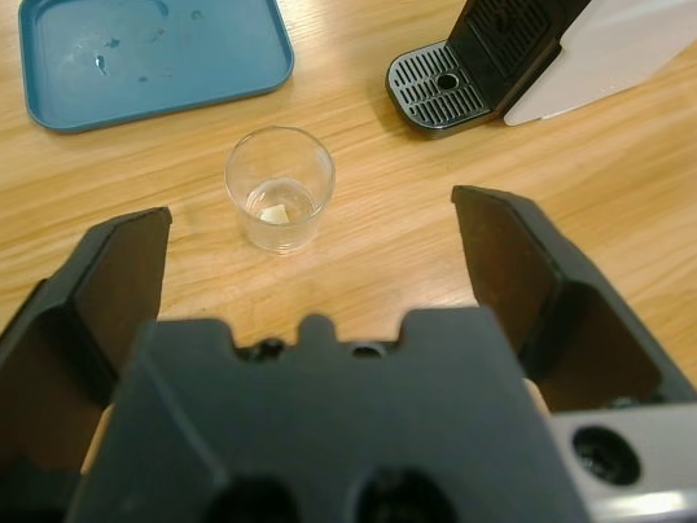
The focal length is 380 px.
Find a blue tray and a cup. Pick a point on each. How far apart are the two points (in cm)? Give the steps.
Blue tray: at (125, 44), depth ≈ 36.4 cm
Cup: at (280, 170), depth ≈ 33.9 cm
Gap across the image ≈ 19.4 cm
Depth gap = 36.4 - 33.9 = 2.5 cm
Total distance = √(gap across the image² + depth gap²) = √(19.4² + 2.5²) = 19.6 cm
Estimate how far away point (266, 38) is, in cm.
37.7
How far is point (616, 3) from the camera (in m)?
0.23
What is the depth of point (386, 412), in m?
0.05
